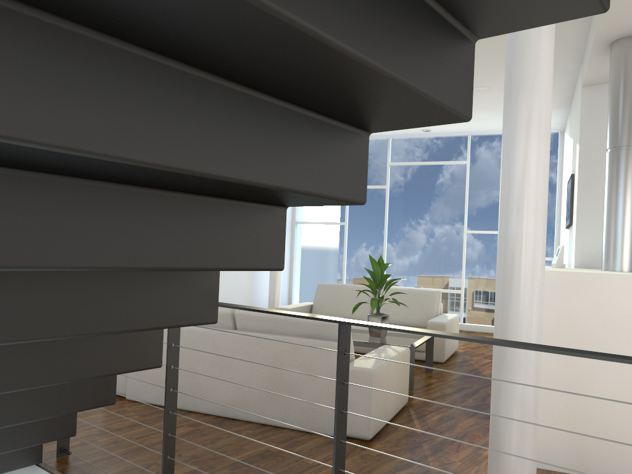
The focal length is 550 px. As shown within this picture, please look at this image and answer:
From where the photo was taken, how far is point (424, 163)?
6957 mm

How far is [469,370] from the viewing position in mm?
4313

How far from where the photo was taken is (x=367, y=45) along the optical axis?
80cm

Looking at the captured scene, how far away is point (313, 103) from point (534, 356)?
1.14 m

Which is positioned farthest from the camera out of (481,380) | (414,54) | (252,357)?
(481,380)

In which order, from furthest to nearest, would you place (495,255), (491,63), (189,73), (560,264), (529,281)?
(495,255), (491,63), (560,264), (529,281), (189,73)

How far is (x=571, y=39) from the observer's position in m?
3.72

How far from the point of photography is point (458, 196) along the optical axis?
682 centimetres

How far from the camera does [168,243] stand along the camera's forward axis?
1.13 meters

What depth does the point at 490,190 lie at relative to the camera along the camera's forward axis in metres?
6.68

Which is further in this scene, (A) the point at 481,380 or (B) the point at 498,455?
(A) the point at 481,380

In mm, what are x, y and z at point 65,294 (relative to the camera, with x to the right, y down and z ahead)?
(-554, 95, 1212)

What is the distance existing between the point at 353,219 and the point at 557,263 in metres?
3.85

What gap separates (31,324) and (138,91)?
25.1 inches

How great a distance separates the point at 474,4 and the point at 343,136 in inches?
14.4

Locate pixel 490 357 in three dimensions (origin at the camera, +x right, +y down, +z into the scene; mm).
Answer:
(1578, 957, 4952)

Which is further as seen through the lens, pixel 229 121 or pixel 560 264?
pixel 560 264

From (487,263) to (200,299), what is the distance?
5702 mm

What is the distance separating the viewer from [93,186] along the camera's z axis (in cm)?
100

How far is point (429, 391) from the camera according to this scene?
3583 mm

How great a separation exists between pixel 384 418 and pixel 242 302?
12.6ft

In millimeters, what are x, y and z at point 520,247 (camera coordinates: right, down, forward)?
(639, -13, 1709)
